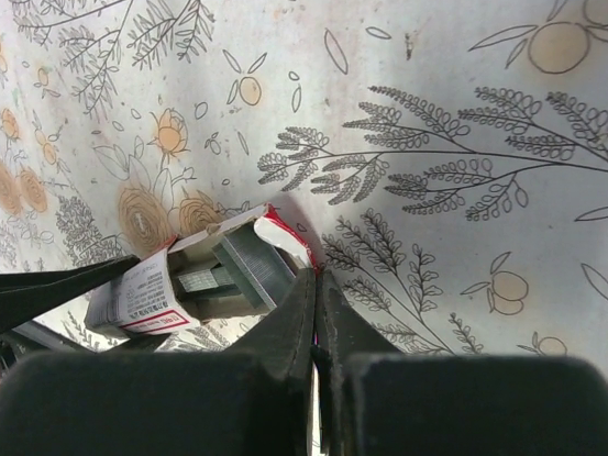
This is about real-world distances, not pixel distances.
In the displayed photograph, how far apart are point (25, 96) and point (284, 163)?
16.8 cm

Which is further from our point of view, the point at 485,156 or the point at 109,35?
the point at 109,35

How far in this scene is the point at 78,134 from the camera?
8.33 inches

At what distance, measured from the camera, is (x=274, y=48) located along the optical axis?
131 millimetres

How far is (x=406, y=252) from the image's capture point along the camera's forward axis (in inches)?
5.09

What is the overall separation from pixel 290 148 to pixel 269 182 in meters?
0.016

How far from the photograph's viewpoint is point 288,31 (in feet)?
0.412

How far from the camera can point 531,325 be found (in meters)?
0.115

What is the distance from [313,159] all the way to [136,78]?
0.283ft

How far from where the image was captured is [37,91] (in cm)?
21.9

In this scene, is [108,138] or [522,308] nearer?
[522,308]

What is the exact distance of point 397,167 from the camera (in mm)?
121

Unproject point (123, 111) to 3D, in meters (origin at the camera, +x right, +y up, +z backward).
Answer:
(-0.076, 0.049, -0.184)

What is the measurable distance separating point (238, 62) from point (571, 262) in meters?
0.114

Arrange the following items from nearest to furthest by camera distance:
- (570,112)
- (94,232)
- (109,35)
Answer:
(570,112)
(109,35)
(94,232)

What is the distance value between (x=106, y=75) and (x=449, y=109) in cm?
14.5

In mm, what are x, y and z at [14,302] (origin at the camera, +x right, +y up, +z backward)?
(-108, -28, -162)

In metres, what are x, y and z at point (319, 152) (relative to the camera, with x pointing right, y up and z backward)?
(0.005, 0.024, -0.135)

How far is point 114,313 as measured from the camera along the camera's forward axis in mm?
199

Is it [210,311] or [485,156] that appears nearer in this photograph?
[485,156]

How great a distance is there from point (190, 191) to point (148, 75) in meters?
0.047

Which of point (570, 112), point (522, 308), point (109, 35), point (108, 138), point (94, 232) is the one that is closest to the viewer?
point (570, 112)

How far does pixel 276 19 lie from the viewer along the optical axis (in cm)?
12.7
